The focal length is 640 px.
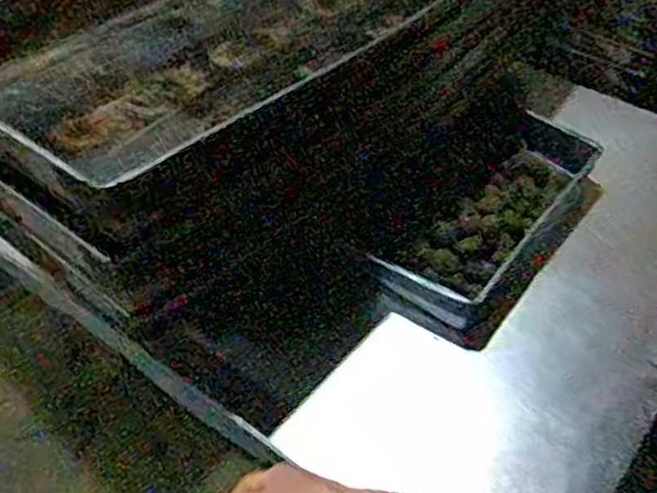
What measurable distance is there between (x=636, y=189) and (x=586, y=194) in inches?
2.68

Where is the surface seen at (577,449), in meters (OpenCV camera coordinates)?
(0.275, 0.225, 0.710)

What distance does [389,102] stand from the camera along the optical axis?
84.0 centimetres

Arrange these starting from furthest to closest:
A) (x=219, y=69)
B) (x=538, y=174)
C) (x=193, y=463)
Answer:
1. (x=538, y=174)
2. (x=219, y=69)
3. (x=193, y=463)

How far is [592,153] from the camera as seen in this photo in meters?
0.939

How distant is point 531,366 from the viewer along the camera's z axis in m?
0.778

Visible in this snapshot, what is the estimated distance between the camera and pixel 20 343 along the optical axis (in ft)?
2.586

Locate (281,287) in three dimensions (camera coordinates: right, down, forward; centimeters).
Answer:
(-6.0, 5.2, 82.0)

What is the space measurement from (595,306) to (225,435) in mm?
483

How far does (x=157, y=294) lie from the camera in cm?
78.4

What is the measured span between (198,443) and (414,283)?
32.3 centimetres

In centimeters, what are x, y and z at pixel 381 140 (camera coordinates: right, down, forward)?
(7.0, -13.8, 84.0)

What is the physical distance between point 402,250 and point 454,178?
12.9cm

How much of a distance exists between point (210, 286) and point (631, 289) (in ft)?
1.881

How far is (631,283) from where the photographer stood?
0.893 meters

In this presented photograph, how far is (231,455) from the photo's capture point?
0.677m

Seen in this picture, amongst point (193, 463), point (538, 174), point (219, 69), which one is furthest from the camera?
point (538, 174)

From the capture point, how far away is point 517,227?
86.1cm

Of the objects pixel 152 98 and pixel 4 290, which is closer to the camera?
pixel 152 98

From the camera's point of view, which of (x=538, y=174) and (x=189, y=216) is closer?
(x=189, y=216)

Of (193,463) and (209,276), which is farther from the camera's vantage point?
(209,276)

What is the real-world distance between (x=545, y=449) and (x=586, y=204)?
1.243 ft

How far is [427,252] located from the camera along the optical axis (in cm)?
82.9
